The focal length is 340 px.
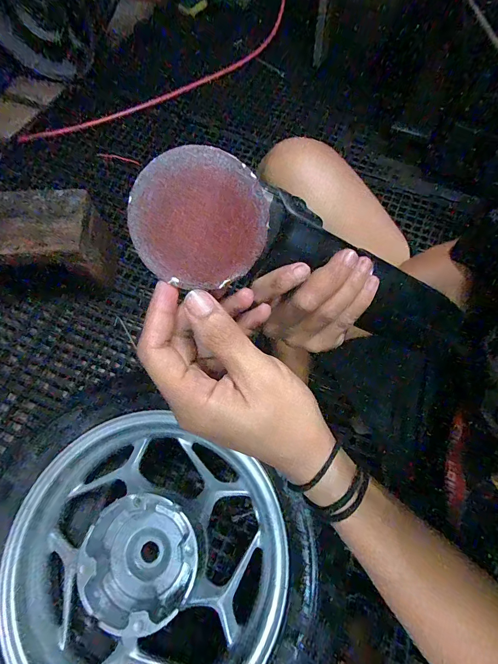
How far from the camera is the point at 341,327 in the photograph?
27.5cm

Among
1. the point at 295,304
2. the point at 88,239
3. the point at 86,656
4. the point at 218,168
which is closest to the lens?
the point at 218,168

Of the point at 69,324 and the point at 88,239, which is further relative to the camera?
the point at 69,324

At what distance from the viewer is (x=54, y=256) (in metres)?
0.69

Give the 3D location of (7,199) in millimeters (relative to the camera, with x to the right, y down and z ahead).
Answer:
(-504, -277, 711)

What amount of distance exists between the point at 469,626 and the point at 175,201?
30.8cm

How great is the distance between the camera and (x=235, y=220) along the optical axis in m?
0.19

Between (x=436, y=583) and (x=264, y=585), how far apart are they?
29.4cm

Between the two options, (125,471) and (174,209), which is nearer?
(174,209)

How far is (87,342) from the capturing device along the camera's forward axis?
821 millimetres

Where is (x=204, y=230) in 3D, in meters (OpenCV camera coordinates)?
(-0.024, -0.056, 0.187)

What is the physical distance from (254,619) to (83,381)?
57.4 centimetres

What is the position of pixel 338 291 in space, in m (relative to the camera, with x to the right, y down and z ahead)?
(0.067, -0.031, 0.254)

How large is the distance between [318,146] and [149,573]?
1.897 ft

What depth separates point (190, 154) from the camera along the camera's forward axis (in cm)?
16.8

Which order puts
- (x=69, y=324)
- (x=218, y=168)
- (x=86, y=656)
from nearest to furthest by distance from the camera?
(x=218, y=168)
(x=86, y=656)
(x=69, y=324)

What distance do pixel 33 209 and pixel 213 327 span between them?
73.3 cm

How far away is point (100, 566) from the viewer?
1.409 feet

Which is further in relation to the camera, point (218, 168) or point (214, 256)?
point (214, 256)

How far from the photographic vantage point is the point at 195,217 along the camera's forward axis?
0.599 ft

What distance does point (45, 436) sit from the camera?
2.325ft

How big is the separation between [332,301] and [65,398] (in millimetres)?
702

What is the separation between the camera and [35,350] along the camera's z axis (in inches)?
31.84
